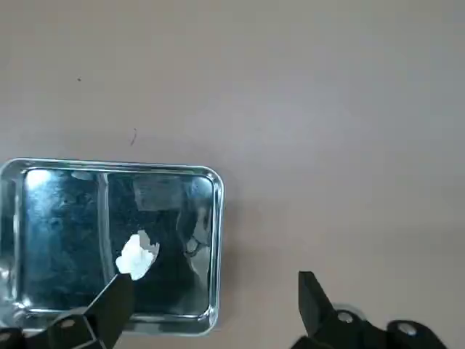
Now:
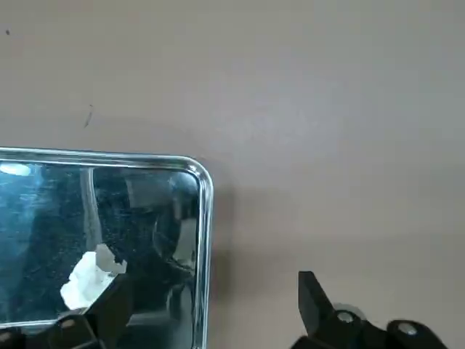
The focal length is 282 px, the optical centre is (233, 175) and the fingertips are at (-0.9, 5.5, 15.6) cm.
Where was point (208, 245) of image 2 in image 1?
[220, 237]
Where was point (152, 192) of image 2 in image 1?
[179, 192]
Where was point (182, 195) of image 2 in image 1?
[200, 196]
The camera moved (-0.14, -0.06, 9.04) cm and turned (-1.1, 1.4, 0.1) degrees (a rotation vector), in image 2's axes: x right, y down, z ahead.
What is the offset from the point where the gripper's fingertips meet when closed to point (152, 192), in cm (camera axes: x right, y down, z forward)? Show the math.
In image 1: (179, 192)
Lens distortion: small
Without the rotation = (179, 192) rotated by (1.1, -1.4, -0.1) degrees = (172, 187)
Parallax in x = 172 - 152 = 20 px
Pixels from centre = 172 - 233 = -61 px
Depth = (focal length * move right - pixels from centre * move ahead) / parallax = (282 * (-0.14) - (-61) * 9.04) / 20 = (-39.48 - (-551.44)) / 20 = 511.96 / 20 = 25.6 cm
Right of the camera = (x - centre x) * depth / focal length = (152 - 233) * 25.6 / 282 = -7.4 cm
Down from the camera = (y - centre y) * depth / focal length = (192 - 175) * 25.6 / 282 = 1.5 cm
From the fingertips = (right, down, depth) - fingertips = (-7.4, 1.5, 25.6) - (-0.9, 5.5, 15.6) = (-6.5, -4.0, 10.0) cm
Between the fingers? no
